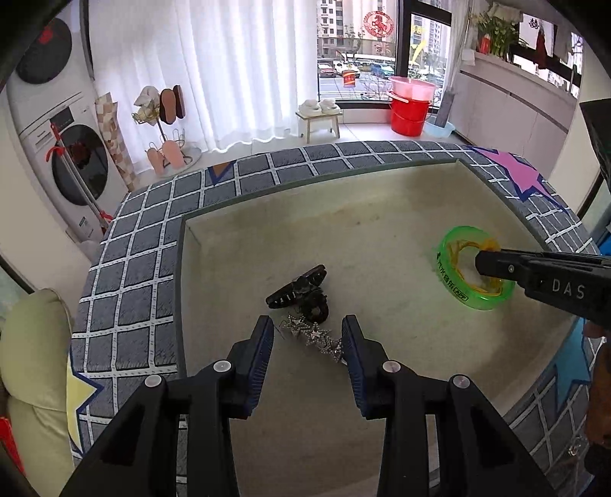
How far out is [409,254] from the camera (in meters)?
0.171

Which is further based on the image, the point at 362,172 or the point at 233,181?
the point at 233,181

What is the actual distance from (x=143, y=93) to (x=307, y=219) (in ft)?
5.341

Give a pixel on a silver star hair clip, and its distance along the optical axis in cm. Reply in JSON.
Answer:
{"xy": [317, 338], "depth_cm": 13.4}

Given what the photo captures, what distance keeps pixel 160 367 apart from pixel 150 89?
5.563ft

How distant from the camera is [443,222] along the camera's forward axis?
0.630ft

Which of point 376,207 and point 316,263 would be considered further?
point 376,207

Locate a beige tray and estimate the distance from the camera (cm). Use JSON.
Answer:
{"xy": [382, 214], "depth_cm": 19.9}

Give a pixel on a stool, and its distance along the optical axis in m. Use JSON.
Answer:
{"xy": [319, 119], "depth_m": 1.356}

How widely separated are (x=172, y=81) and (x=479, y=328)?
1.857 m

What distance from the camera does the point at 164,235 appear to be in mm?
205

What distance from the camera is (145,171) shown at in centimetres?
145.5

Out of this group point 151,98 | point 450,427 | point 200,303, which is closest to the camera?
point 450,427

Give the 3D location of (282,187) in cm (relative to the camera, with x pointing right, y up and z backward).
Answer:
(-2.1, 5.9, -18.2)

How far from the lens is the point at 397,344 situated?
130 millimetres

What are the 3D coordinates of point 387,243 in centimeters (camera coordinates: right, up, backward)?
(6.2, 1.4, -17.9)

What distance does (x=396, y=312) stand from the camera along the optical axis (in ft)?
0.470

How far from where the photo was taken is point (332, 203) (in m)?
0.199

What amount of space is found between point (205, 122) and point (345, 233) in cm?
166.8

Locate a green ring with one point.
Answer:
(451,275)

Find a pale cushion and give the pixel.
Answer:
(34,344)

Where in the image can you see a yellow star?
(80, 394)

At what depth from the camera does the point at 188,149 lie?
56.97 inches
